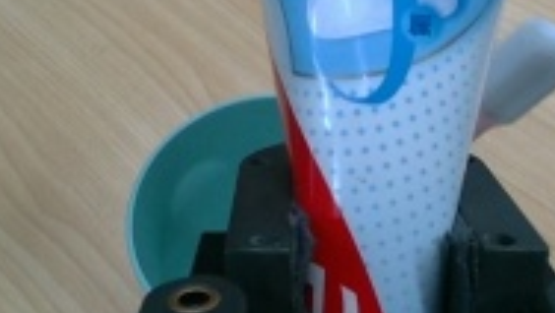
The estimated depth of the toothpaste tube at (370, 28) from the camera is 7.4 cm.
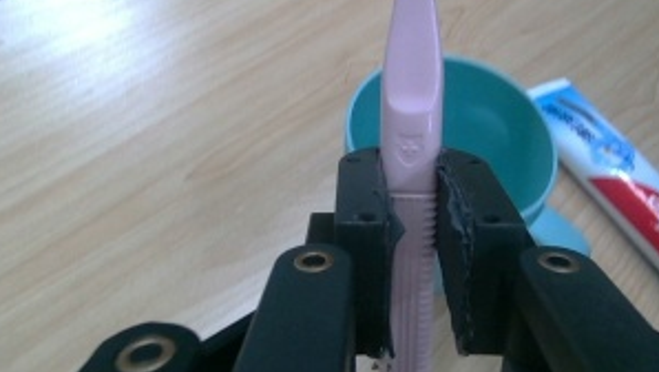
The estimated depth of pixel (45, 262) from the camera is 26.5 cm.
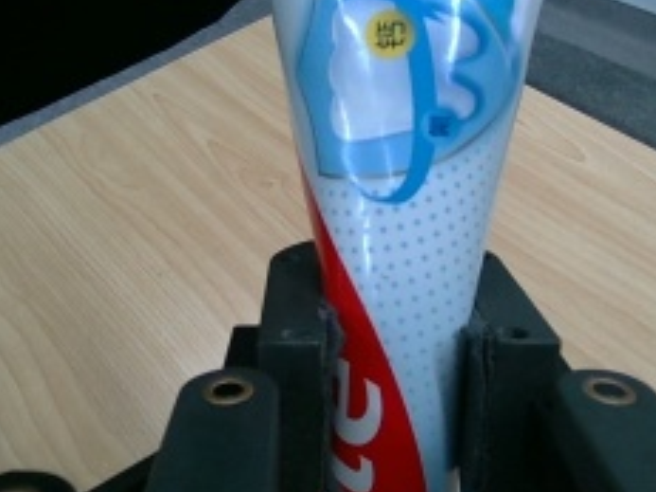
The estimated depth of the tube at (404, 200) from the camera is 7.4 cm.
